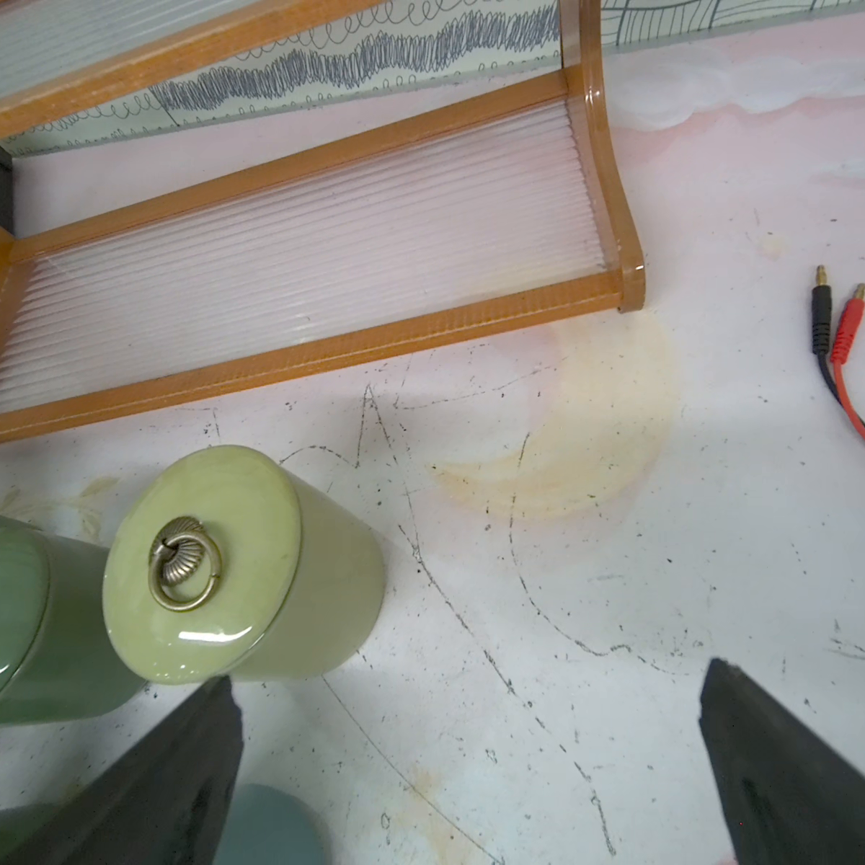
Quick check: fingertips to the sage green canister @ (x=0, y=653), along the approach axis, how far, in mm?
66 mm
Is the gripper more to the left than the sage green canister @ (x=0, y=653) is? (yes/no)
no
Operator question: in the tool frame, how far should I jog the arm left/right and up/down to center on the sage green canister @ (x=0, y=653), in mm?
left by 181 mm and down by 70 mm
